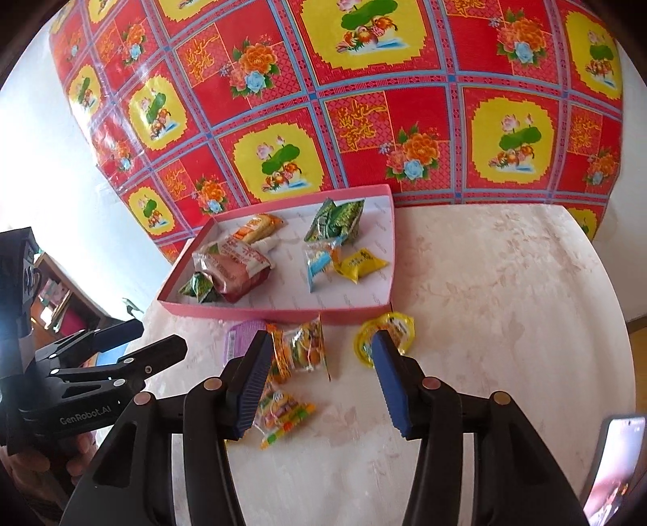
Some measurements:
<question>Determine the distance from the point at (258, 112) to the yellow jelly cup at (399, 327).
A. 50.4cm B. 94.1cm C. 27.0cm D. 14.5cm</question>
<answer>C</answer>
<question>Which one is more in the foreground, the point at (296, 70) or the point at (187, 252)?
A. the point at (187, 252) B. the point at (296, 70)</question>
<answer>B</answer>
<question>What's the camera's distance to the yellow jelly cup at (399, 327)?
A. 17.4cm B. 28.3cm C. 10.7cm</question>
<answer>A</answer>
